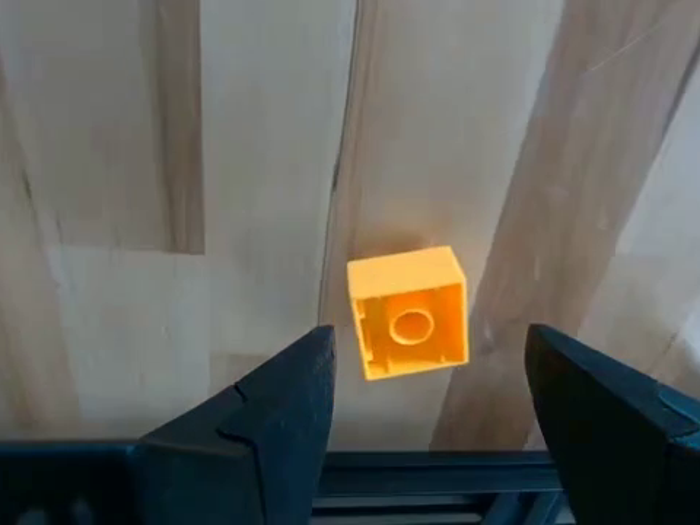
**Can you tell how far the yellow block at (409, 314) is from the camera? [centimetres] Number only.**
13.8

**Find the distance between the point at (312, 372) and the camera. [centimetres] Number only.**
8.3

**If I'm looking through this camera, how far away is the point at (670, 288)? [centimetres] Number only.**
16.6

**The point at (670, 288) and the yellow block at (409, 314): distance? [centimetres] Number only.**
10.6

